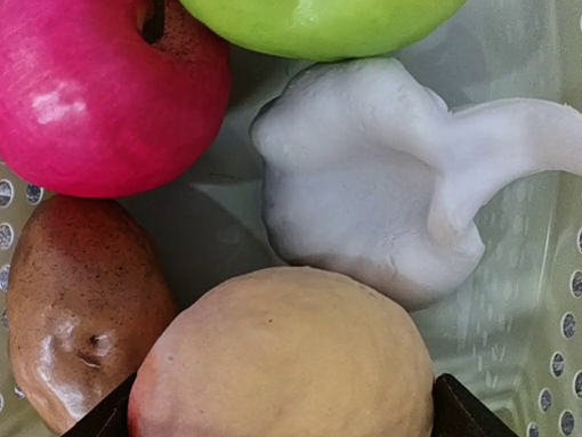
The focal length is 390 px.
Prompt: camera to point (73, 414) distance pls
A: 1.0 inches
B: 3.6 inches
C: 2.3 inches
D: 1.5 inches
Response: B

Prompt: Camera distance of point (465, 75)?
A: 4.8 inches
B: 3.0 inches
Response: A

Prompt: Where along the depth axis is point (85, 2), counting from the camera?
A: 2.5 inches
B: 1.4 inches
Response: A

Prompt: Can you measure point (292, 202) to point (73, 414)?
A: 5.5 inches
B: 3.6 inches
Response: B

Prompt: Now find how far point (263, 290) is from point (465, 75).
A: 1.1 inches
B: 3.9 inches
C: 2.1 inches
D: 7.3 inches
Response: B

Prompt: what is distance between point (29, 98) and point (542, 160)
A: 4.6 inches
B: 7.1 inches
Response: A

Prompt: If I'm looking through this camera, how far away is point (263, 290)?
A: 7.7 inches
B: 3.5 inches
C: 1.6 inches
D: 0.7 inches
Response: B

Prompt: Which one is deeper in the image, point (292, 202) or point (29, 98)?
A: point (292, 202)
B: point (29, 98)
Response: A

